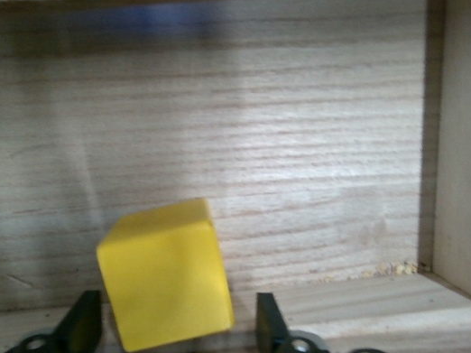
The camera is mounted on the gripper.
end effector tip to the yellow block distance: 4cm
